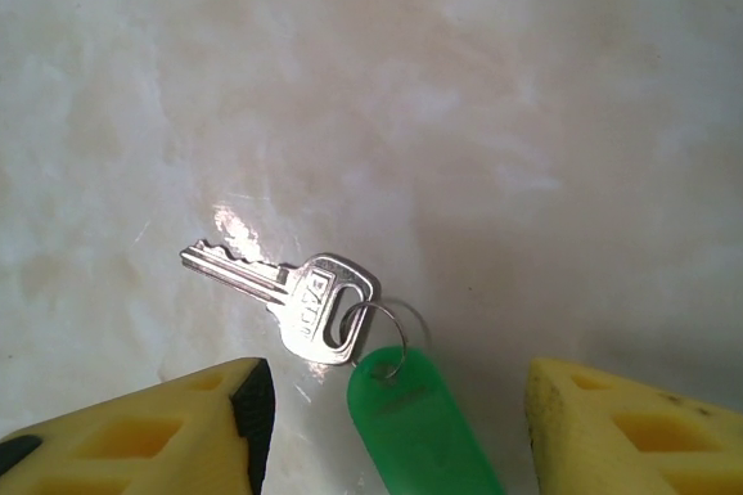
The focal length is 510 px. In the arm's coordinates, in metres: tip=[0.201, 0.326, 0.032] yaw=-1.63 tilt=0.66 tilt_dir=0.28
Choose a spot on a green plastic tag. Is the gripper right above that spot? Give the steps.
Green plastic tag: pixel (410, 423)
Going straight down, the gripper lands at: (419, 365)
Gap right in the image ≈ -0.001 m
Gap up in the image ≈ -0.012 m
Image right, in the arm's axes = (cos(yaw), sin(yaw)) = (cos(-1.63), sin(-1.63)) = (-0.059, -0.998)
Image up, in the arm's axes = (-sin(yaw), cos(yaw)) = (0.998, -0.059)
Move = gap right · image right + gap up · image up = -0.001 · (-0.059, -0.998) + (-0.012) · (0.998, -0.059) = (-0.012, 0.002) m
Goal = tip + move = (0.201, 0.326) + (-0.012, 0.002) = (0.189, 0.328) m
Distance to move = √((-0.012)² + 0.002²) = 0.012 m
Lined up (within 0.02 m)? 0.012 < 0.02, so yes
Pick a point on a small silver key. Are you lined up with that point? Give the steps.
Small silver key: pixel (301, 295)
Going straight down, the gripper lands at: (419, 365)
Gap right in the image ≈ -0.029 m
Gap up in the image ≈ 0.015 m
Image right, in the arm's axes = (cos(yaw), sin(yaw)) = (cos(-1.63), sin(-1.63)) = (-0.059, -0.998)
Image up, in the arm's axes = (-sin(yaw), cos(yaw)) = (0.998, -0.059)
Move = gap right · image right + gap up · image up = -0.029 · (-0.059, -0.998) + 0.015 · (0.998, -0.059) = (0.017, 0.028) m
Goal = tip + move = (0.201, 0.326) + (0.017, 0.028) = (0.218, 0.354) m
Distance to move = √(0.017² + 0.028²) = 0.033 m
Lined up (within 0.02 m)? 0.033 ≥ 0.02, so no
